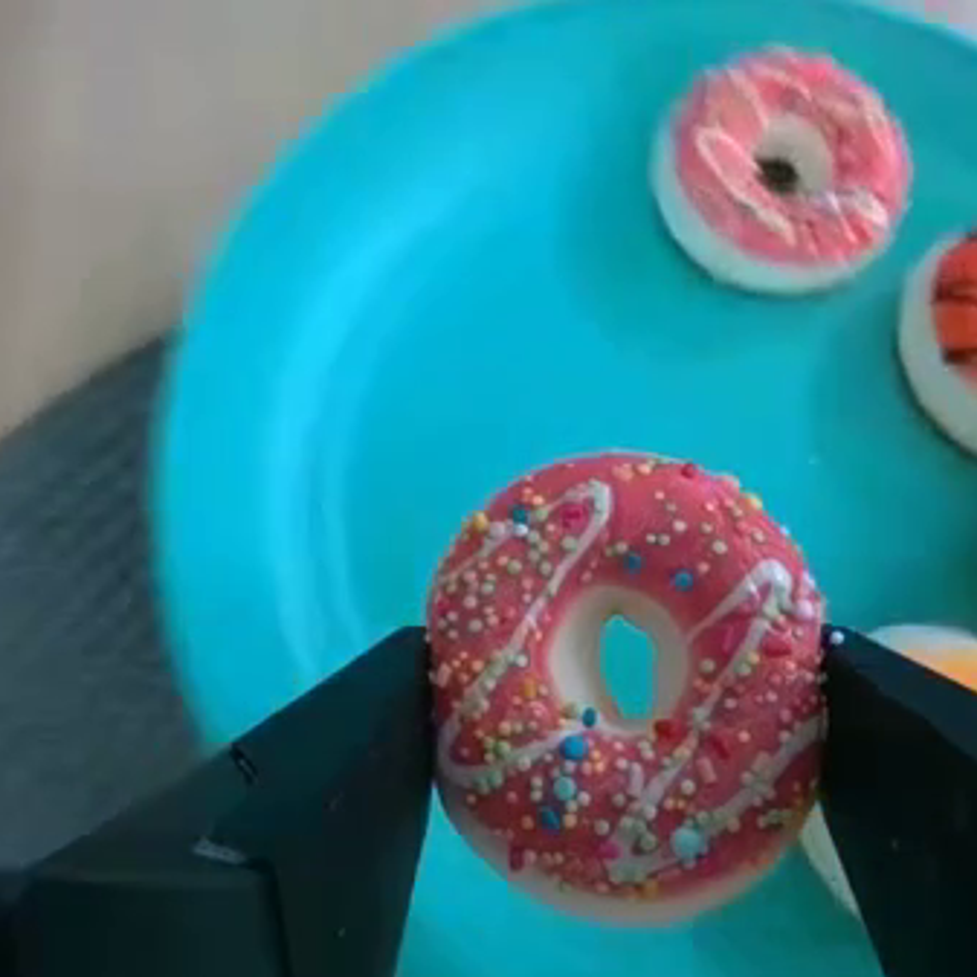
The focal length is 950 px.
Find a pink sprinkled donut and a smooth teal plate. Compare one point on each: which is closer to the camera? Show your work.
Pink sprinkled donut: pixel (633, 816), depth ≈ 9.1 cm
Smooth teal plate: pixel (459, 323), depth ≈ 17.8 cm
Comparison: 9.1 < 17.8
Closer to the camera: pink sprinkled donut
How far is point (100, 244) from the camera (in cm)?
18.2
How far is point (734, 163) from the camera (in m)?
0.175
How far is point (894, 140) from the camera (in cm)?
17.9
